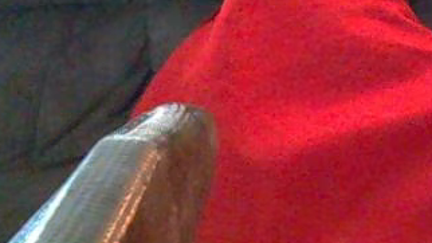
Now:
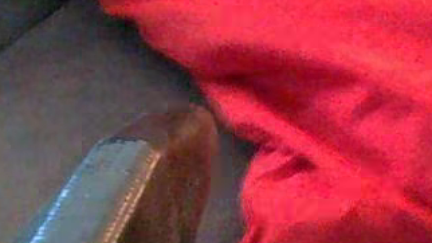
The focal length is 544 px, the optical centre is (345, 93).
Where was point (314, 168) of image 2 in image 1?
out of view
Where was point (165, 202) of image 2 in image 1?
on the gripper
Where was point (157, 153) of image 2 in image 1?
on the gripper
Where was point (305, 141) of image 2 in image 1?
out of view
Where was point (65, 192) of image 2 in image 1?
on the gripper
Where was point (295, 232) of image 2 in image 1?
out of view
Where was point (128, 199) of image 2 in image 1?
on the gripper
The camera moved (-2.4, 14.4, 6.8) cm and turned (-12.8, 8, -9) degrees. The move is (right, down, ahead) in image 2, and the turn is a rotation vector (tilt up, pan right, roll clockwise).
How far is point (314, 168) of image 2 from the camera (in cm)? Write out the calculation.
Same point in image 1: out of view, so can't triangulate
Depth by eye ≈ 31.0 cm
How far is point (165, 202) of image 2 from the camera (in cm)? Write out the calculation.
Same point in image 1: it moves with the camera, so can't triangulate
Depth by eye ≈ 7.5 cm
